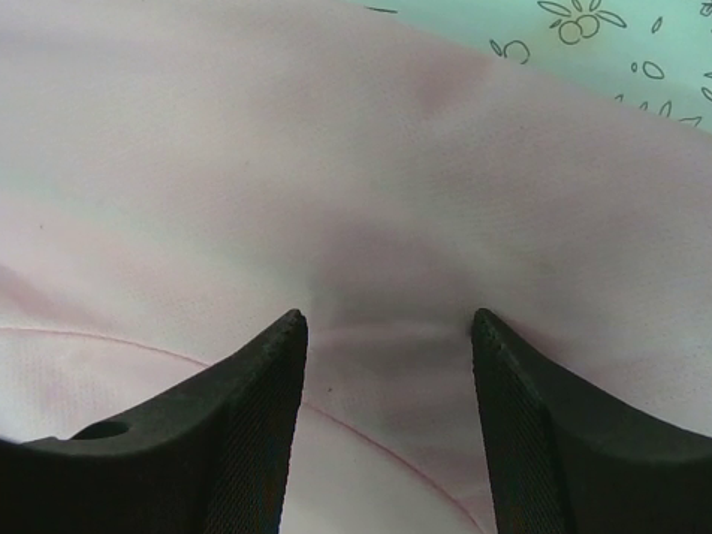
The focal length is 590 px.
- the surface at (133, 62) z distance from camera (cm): 16.0
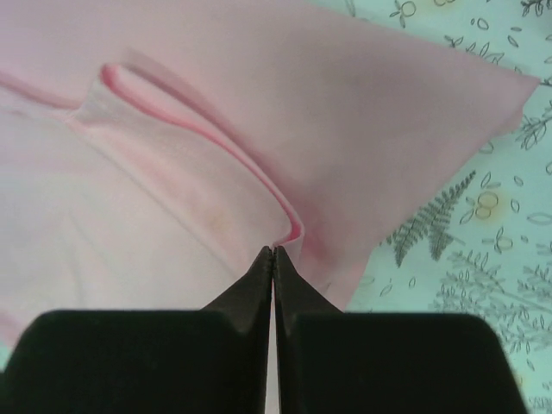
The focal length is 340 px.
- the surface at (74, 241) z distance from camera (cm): 24.4
